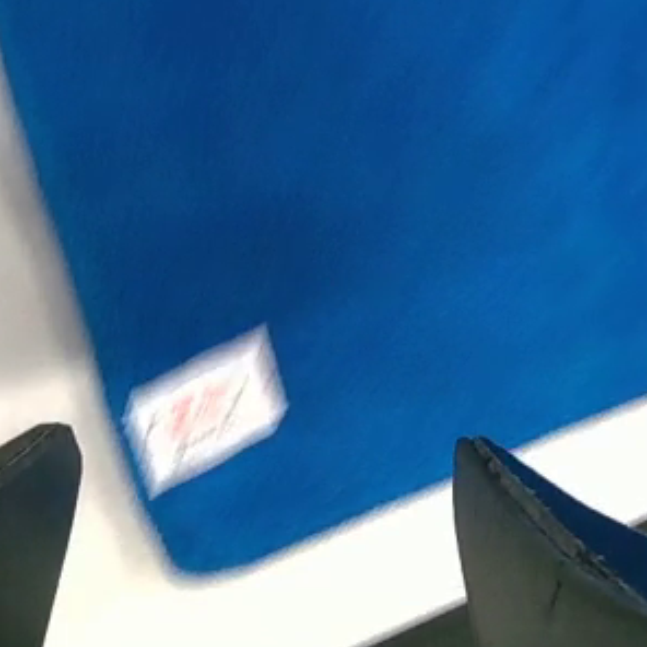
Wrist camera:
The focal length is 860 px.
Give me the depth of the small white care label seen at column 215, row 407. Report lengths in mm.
Somewhere near 215 mm.
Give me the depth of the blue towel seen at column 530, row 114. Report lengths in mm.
Somewhere near 208 mm.
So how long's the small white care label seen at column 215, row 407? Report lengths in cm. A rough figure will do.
It's 4 cm long.
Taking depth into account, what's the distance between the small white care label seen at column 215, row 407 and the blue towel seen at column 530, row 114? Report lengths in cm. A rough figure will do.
I'd say 11 cm.
